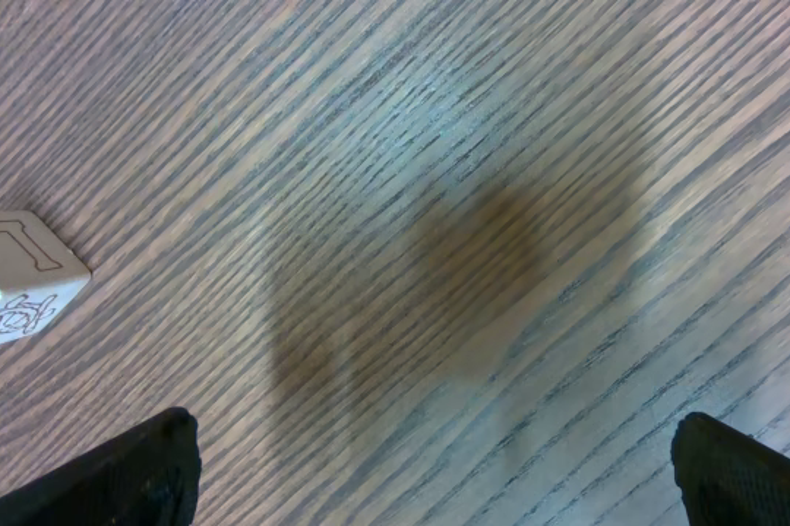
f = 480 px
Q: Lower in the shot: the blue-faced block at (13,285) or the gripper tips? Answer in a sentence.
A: The gripper tips are lower in the shot.
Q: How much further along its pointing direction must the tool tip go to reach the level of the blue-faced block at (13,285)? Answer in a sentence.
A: The fingertips would draw even with the blue-faced block at (13,285) after a forward move of 4.9 centimeters.
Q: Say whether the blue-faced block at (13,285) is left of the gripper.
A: Yes.
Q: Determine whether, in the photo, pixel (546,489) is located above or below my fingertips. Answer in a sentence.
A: Pixel (546,489) appears below the fingertips in the photo.
